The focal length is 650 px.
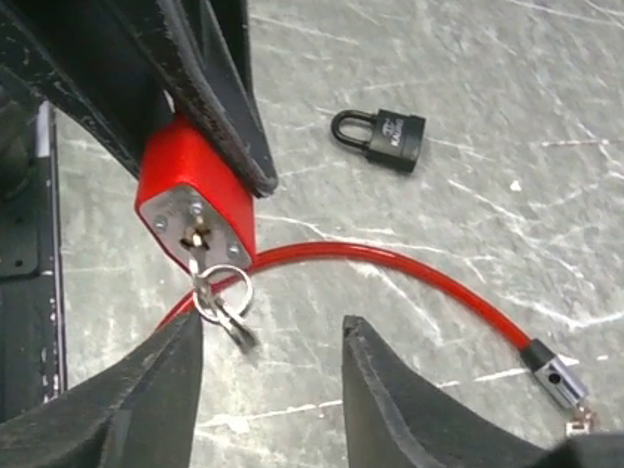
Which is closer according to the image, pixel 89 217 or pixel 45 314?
pixel 45 314

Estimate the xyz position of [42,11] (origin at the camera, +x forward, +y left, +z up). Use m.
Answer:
(0.153, 0.065, 0.053)

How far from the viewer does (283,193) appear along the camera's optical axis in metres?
0.60

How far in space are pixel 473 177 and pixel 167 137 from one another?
519 mm

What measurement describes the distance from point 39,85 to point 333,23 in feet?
1.94

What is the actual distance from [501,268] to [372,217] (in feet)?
0.42

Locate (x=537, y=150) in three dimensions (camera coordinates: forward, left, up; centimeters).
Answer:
(67.3, -23.2, 8.6)

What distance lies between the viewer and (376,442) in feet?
0.28

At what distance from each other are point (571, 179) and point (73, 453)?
66.6 centimetres

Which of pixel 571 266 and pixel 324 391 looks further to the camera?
pixel 571 266

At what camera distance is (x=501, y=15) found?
754 millimetres

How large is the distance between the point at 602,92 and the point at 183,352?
28.23 inches

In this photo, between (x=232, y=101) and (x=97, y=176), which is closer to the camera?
(x=232, y=101)

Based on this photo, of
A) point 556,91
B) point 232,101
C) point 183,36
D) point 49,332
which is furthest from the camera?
point 556,91

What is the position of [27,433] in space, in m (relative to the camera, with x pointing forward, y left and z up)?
(0.077, 0.035, -0.024)

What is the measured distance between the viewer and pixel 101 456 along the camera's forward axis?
0.07m

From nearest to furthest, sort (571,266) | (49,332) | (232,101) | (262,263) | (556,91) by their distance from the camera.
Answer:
(232,101) → (49,332) → (262,263) → (571,266) → (556,91)

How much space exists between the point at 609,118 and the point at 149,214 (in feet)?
2.21

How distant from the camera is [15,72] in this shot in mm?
154

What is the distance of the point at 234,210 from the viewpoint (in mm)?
165

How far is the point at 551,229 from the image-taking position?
0.63 m

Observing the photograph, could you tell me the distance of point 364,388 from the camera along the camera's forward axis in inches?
3.90

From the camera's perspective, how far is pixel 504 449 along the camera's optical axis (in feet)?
0.24
